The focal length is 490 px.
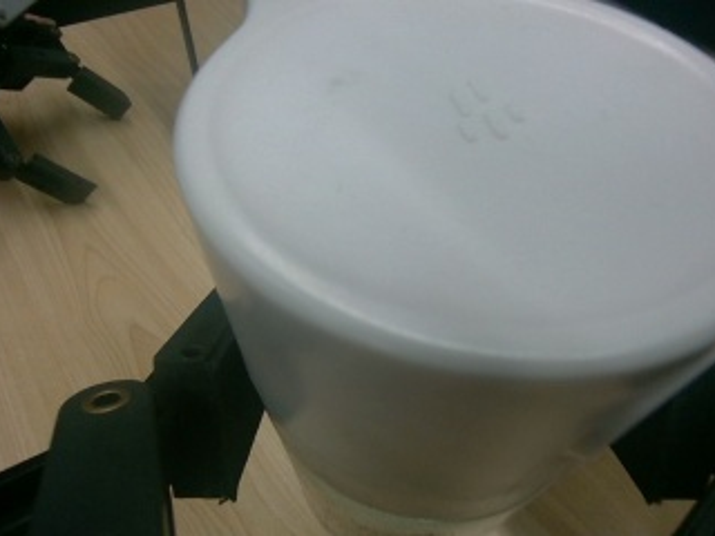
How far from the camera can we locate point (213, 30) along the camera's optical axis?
1.496 ft

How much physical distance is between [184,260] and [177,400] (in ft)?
0.751

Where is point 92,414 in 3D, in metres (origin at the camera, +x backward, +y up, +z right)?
(-0.064, -0.019, -0.034)

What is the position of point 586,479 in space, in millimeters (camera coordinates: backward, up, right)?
(-220, -98, 107)

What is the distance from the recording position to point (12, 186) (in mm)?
318

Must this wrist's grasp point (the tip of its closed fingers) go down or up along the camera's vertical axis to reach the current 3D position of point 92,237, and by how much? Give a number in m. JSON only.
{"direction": "up", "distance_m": 0.024}

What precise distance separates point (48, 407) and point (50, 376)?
1.6 cm

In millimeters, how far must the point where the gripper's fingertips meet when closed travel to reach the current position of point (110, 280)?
224

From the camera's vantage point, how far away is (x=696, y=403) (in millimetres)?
68

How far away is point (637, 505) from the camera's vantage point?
215mm

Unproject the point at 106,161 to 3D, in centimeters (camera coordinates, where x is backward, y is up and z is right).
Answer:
(-33.5, 7.2, -17.0)

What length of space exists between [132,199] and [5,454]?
15.8 cm

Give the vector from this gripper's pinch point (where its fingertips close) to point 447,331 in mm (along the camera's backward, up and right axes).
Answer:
(68, 1, -6)

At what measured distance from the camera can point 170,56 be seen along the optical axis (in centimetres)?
41.9

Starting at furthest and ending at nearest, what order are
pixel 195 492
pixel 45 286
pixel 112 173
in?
1. pixel 112 173
2. pixel 45 286
3. pixel 195 492

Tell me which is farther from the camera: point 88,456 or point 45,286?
point 45,286

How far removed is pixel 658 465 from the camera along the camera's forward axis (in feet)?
0.235

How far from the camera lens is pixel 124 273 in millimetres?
280

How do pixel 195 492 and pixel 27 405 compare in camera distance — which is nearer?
pixel 195 492

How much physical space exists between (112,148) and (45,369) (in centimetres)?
16.8

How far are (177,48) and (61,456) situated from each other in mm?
444

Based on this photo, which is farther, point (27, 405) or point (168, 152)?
point (168, 152)

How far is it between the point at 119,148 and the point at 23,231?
85 mm

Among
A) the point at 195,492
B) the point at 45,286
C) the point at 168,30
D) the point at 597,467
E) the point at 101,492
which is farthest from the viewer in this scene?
the point at 168,30

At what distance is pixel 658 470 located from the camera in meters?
0.072

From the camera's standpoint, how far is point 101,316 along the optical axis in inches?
10.34

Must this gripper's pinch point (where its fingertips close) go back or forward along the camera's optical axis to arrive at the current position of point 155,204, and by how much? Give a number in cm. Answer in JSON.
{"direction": "forward", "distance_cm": 20.2}
